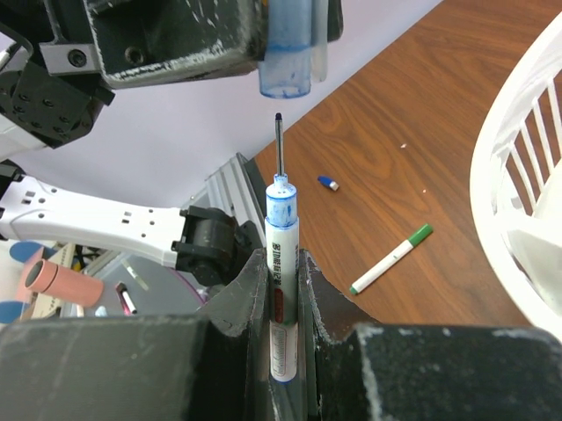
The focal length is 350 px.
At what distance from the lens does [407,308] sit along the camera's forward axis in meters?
0.378

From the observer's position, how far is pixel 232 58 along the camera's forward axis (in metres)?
0.076

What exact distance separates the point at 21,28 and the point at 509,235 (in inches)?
13.85

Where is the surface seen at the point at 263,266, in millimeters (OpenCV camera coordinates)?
(-6, 20, 124)

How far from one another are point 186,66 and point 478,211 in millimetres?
206

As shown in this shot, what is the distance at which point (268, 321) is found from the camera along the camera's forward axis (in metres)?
0.118

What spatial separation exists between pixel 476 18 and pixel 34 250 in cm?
278.2

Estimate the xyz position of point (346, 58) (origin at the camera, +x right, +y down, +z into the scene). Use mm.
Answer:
(124, -286, 649)

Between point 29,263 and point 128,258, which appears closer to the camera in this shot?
point 128,258

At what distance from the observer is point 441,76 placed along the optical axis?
1.695ft

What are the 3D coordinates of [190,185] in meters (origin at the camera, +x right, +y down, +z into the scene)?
(-0.195, -0.053, 0.750)

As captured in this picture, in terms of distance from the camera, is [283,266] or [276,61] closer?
[276,61]

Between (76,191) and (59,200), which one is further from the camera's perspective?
(76,191)

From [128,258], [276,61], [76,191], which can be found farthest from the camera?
[128,258]

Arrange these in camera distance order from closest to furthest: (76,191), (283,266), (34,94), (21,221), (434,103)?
(283,266) < (34,94) < (21,221) < (434,103) < (76,191)

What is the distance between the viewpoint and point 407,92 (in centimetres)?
54.1

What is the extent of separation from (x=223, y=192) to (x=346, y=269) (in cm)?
33.7

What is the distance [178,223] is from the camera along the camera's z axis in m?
0.429

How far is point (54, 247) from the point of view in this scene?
2.417m

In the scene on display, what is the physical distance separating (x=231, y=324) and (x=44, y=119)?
234 millimetres

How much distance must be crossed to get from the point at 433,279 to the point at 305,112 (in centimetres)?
44.9

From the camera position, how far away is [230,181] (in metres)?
0.701

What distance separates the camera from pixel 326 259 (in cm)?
47.5
